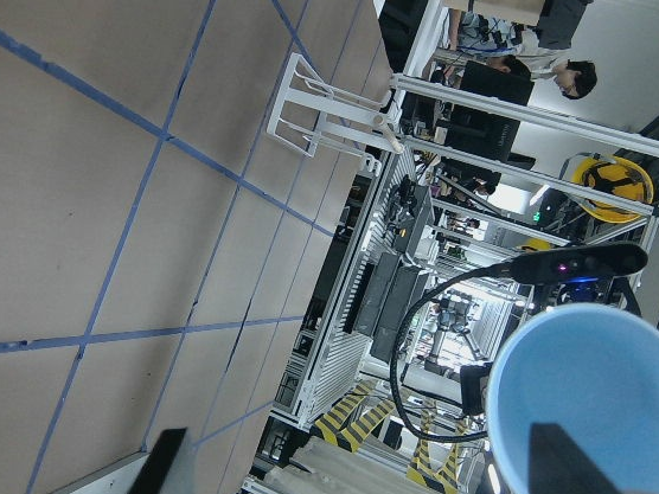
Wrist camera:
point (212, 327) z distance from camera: 93.0 cm
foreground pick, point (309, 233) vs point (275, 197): point (275, 197)
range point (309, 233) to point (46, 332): 81.1 cm
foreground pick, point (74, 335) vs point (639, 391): point (639, 391)
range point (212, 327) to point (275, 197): 26.0 cm
